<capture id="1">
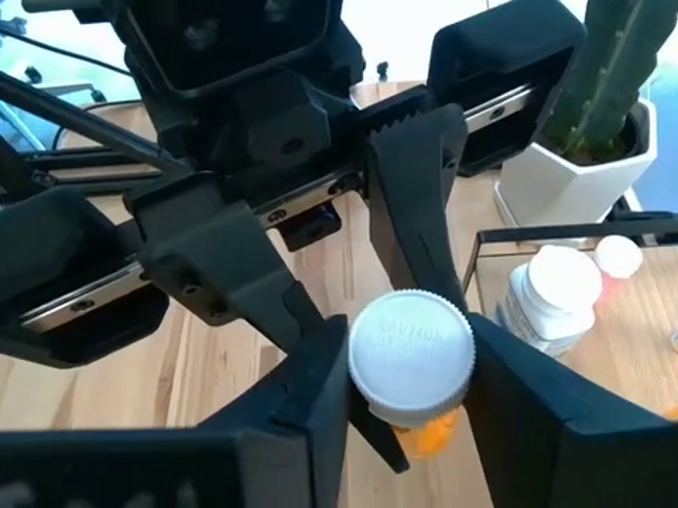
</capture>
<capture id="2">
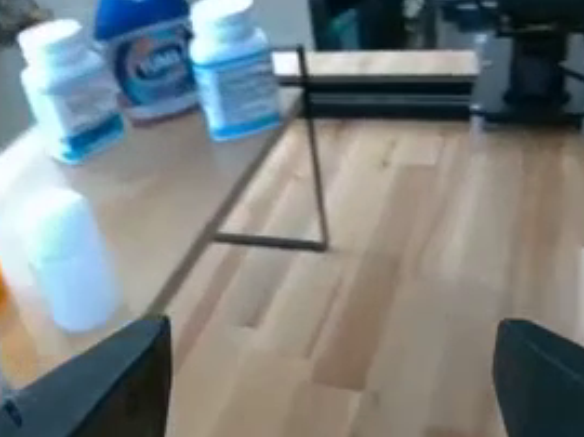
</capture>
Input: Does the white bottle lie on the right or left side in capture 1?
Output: Right.
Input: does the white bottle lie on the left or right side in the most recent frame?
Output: Left.
